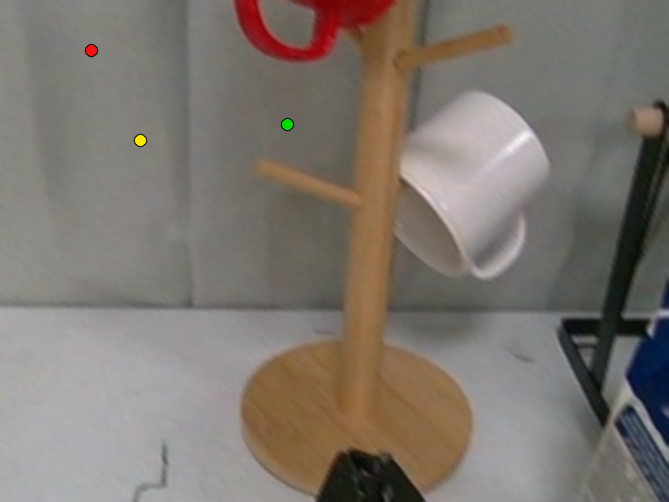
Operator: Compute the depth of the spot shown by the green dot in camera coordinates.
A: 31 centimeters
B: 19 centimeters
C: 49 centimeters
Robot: C
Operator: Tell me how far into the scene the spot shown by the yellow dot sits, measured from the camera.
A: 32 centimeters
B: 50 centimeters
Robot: B
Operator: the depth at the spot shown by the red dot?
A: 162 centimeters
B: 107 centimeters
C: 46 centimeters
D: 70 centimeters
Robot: C
